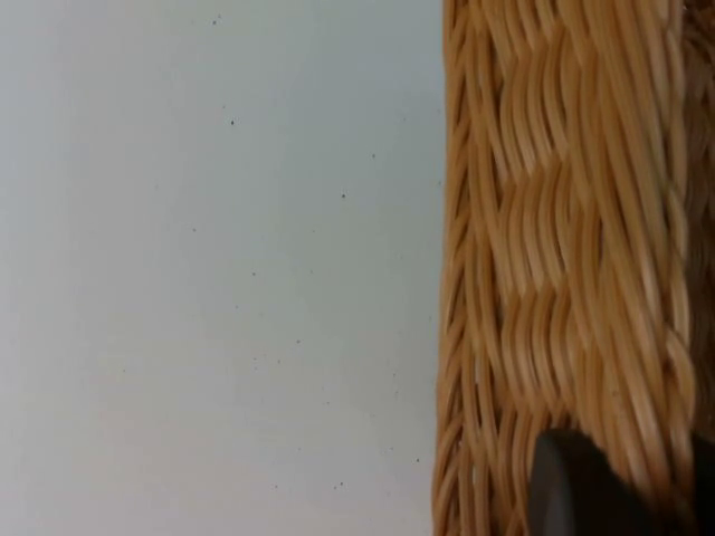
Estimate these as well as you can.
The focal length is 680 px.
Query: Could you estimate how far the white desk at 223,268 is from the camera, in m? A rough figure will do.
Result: The white desk at 223,268 sits about 0.25 m away.
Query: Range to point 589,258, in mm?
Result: About 120 mm.
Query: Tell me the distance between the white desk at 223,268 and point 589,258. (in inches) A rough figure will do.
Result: They're about 6 in apart.
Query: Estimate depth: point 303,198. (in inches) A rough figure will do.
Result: Its depth is about 11 in.
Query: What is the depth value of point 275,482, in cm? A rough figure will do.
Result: That's 24 cm.
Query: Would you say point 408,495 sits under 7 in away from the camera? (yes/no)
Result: no
